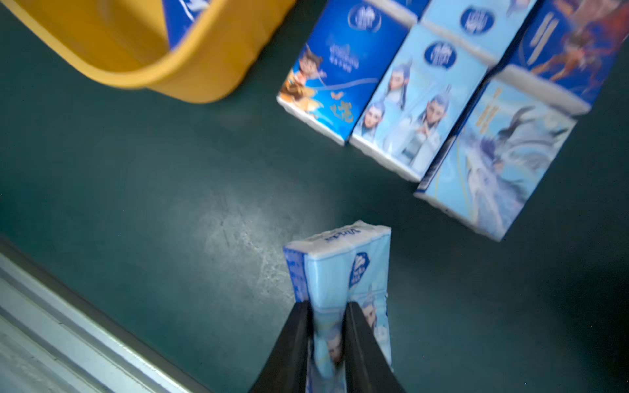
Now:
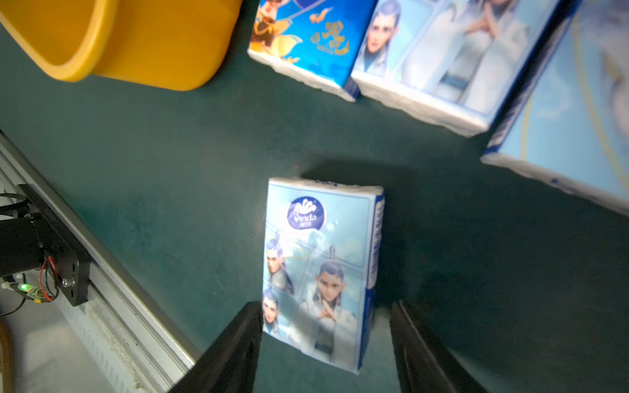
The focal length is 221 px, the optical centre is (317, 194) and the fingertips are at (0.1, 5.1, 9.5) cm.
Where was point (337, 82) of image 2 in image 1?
[342, 137]
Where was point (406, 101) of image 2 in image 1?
[380, 156]
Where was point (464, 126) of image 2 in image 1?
[408, 176]
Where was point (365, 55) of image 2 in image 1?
[362, 127]
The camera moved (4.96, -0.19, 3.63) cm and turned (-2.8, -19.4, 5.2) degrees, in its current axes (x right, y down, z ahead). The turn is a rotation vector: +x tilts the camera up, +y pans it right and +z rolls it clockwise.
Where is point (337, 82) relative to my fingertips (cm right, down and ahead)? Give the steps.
Match in image 1: (342, 137)
Lens distortion: small
With the camera's turn undone = (342, 137) rotated by (2.8, 19.4, -5.2) degrees = (418, 113)
Shift in x = 418 − 337 = 81 px
Pixels from centre = 418 − 317 = 101 px
Depth = (focal length × move right − pixels from centre × move ahead) ÷ shift = (221 × 4.96 − 101 × 3.63) ÷ 81 = (1096.16 − 366.63) ÷ 81 = 729.53 ÷ 81 = 9.0 cm
Right of the camera ≈ 0.8 cm
Down from the camera ≈ -4.3 cm
From the fingertips = (right, down, depth) − fingertips = (0.8, -4.3, 9.0) − (0.1, 5.1, 9.5) = (0.7, -9.4, -0.5) cm
Would the fingertips close on that exact spot? no
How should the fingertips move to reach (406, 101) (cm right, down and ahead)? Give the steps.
Match in image 1: (380, 156)
Lens distortion: small
With the camera's turn undone = (380, 156) rotated by (2.8, 19.4, -5.2) degrees = (469, 126)
Shift in x = 469 − 406 = 63 px
Pixels from centre = 469 − 317 = 152 px
Depth = (focal length × move right − pixels from centre × move ahead) ÷ shift = (221 × 4.96 − 152 × 3.63) ÷ 63 = (1096.16 − 551.76) ÷ 63 = 544.4 ÷ 63 = 8.6 cm
Right of the camera ≈ 3.5 cm
Down from the camera ≈ -3.4 cm
From the fingertips = (right, down, depth) − fingertips = (3.5, -3.4, 8.6) − (0.1, 5.1, 9.5) = (3.4, -8.5, -0.9) cm
Would the fingertips close on that exact spot? no
